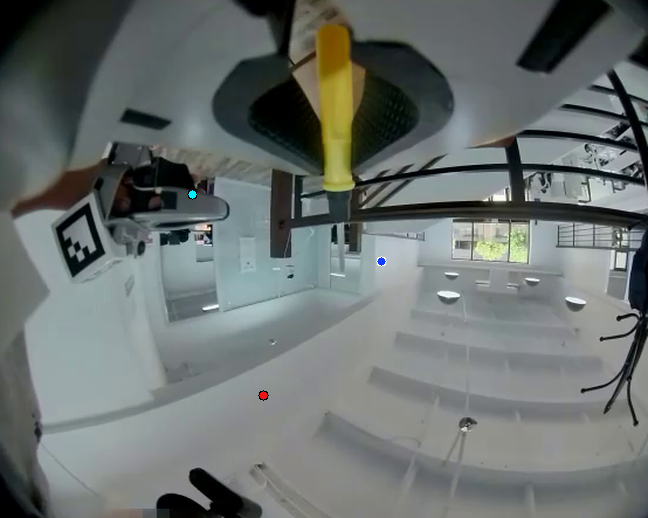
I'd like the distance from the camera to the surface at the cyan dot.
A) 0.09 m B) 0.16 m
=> B)
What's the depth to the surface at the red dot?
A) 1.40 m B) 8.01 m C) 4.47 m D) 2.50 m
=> A)
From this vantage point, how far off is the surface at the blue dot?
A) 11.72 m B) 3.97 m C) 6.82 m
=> B)
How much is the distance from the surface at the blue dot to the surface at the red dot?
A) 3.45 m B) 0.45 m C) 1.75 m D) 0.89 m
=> A)
